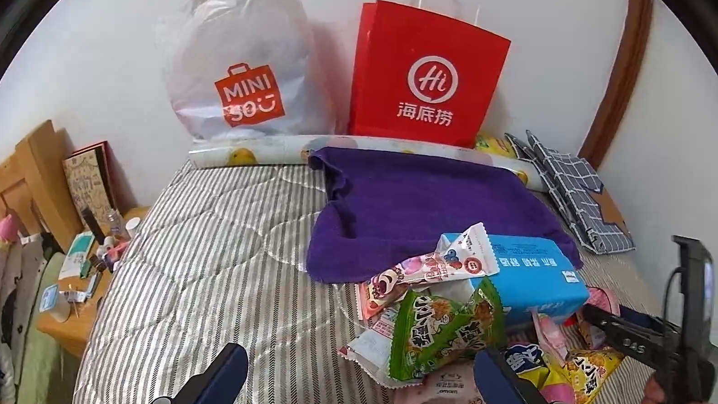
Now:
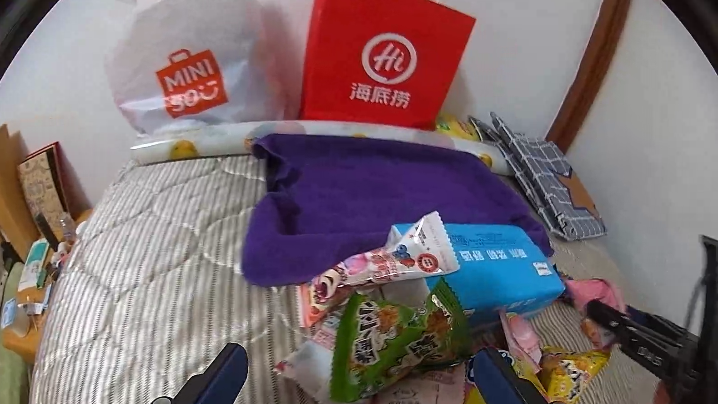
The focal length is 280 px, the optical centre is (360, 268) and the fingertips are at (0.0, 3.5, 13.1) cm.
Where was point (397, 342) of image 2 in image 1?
[449, 327]
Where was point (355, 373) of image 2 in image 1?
[411, 355]
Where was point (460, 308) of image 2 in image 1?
[500, 303]
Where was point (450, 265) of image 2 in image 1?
[492, 268]
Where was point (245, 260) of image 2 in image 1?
[309, 260]
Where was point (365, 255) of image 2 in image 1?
[420, 257]
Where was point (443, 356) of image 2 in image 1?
[484, 345]
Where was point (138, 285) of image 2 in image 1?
[203, 277]
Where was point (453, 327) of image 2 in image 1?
[494, 318]
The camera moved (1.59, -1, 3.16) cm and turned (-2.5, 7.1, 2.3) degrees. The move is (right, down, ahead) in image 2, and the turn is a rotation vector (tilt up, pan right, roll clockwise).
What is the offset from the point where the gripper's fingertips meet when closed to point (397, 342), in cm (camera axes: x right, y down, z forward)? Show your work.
Match in image 1: (449, 327)
Lens distortion: small
Corrected for the turn = (449, 327) rotated by (2.5, -7.1, -2.3) degrees = (413, 310)
Parallax in y = 310 - 342 = -32 px
Pixels from centre = 310 - 268 = 42 px
Depth = (focal length × move down - pixels from centre × move ahead) / parallax = (280 × (-1) - 42 × 3.16) / (-32) = (-280 - 132.72) / (-32) = -412.72 / (-32) = 12.9 cm
Right of the camera = (x - centre x) × depth / focal length = (397 - 360) × 12.9 / 280 = 1.7 cm
Down from the camera = (y - centre y) × depth / focal length = (342 - 268) × 12.9 / 280 = 3.4 cm
From the fingertips = (right, down, depth) - fingertips = (1.7, 3.4, 12.9) - (0.0, 3.5, 13.1) = (1.7, -0.1, -0.2) cm
If I closed now, would that point be between the fingertips? yes
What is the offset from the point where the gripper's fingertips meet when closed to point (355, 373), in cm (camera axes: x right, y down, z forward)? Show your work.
Match in image 1: (411, 355)
Lens distortion: small
Corrected for the turn = (411, 355) rotated by (2.5, -7.1, -2.3) degrees = (378, 339)
Parallax in y = 339 - 373 = -34 px
Pixels from centre = 339 - 268 = 71 px
Depth = (focal length × move down - pixels from centre × move ahead) / parallax = (280 × (-1) - 71 × 3.16) / (-34) = (-280 - 224.36) / (-34) = -504.36 / (-34) = 14.8 cm
Right of the camera ≈ -0.3 cm
Down from the camera ≈ 5.8 cm
From the fingertips = (right, down, depth) - fingertips = (-0.3, 5.8, 14.8) - (0.0, 3.5, 13.1) = (-0.3, 2.3, 1.7) cm
If I closed now, would that point be between the fingertips? no
